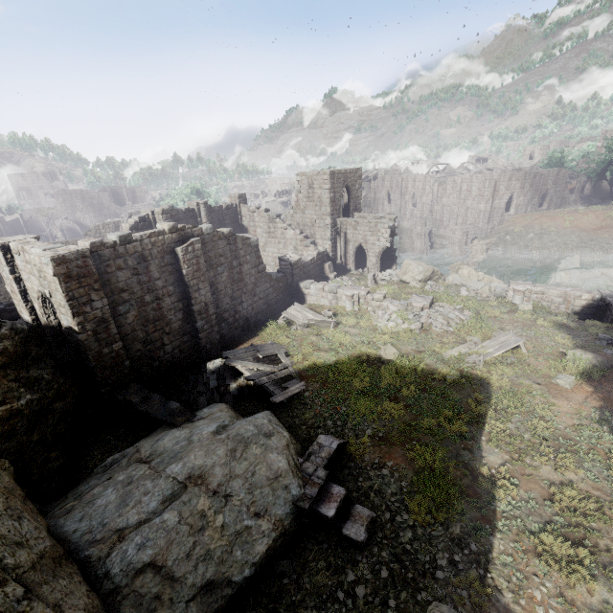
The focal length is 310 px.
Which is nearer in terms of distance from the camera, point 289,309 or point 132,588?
point 132,588

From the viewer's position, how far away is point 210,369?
50.4 feet

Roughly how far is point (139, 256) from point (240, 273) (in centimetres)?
650

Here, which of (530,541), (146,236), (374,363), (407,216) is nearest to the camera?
(530,541)

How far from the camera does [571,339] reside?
1510 centimetres

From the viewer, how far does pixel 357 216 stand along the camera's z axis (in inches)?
1318

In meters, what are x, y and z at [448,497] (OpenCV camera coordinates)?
(3.97, 5.33, 8.55)

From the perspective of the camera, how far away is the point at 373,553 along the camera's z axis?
761cm

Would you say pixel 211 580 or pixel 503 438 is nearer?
pixel 211 580

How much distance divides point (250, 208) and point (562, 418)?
27.3 meters

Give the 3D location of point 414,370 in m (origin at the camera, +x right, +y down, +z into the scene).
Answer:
(5.03, 2.97, 14.30)

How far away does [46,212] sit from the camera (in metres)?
72.4

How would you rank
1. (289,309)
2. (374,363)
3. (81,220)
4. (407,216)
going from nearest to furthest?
1. (374,363)
2. (289,309)
3. (407,216)
4. (81,220)

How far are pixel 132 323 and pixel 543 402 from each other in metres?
17.0

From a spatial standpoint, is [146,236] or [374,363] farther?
[374,363]

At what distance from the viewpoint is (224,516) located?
7.70 metres

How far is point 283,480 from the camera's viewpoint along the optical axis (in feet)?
27.7

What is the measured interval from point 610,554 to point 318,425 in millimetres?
8132

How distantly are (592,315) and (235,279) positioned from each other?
2227 cm

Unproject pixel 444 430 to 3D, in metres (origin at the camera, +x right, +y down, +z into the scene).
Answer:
(4.92, 4.41, 10.91)

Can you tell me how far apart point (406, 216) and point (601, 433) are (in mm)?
56818

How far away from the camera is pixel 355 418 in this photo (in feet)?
38.3

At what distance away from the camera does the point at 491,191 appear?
44031 mm
